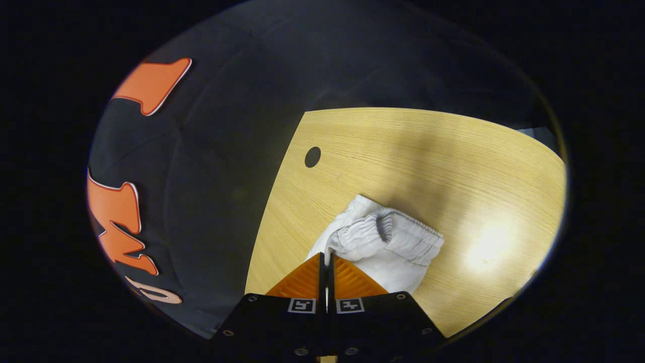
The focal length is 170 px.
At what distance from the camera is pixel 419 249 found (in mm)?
151

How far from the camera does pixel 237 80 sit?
0.828 ft

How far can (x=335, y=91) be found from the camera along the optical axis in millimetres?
435

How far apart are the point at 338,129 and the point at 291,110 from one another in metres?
0.180

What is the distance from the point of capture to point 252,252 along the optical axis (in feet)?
1.601

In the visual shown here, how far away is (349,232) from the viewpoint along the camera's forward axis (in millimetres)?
152

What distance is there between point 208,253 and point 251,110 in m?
0.474

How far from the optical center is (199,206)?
309 mm

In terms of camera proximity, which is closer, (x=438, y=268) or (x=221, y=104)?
(x=438, y=268)

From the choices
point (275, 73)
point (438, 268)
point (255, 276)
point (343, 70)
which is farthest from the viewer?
point (255, 276)

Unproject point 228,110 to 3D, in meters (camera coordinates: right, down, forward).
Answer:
(-0.215, -0.190, 0.281)

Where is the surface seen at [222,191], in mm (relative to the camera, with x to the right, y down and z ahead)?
(-254, 16, 351)

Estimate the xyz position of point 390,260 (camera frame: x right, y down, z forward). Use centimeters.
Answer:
(7.9, 10.2, 16.4)

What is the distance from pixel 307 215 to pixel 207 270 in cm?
43.0

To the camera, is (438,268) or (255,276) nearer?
(438,268)

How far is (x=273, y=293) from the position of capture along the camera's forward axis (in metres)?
0.073

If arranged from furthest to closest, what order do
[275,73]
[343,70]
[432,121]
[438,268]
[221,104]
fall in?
1. [343,70]
2. [275,73]
3. [221,104]
4. [432,121]
5. [438,268]

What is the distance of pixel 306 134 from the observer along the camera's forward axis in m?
0.418

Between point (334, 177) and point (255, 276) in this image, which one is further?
point (255, 276)

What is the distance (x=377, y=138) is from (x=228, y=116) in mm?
320

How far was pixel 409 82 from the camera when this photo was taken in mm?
403

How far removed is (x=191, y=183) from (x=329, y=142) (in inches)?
13.30

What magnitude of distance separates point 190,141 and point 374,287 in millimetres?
399
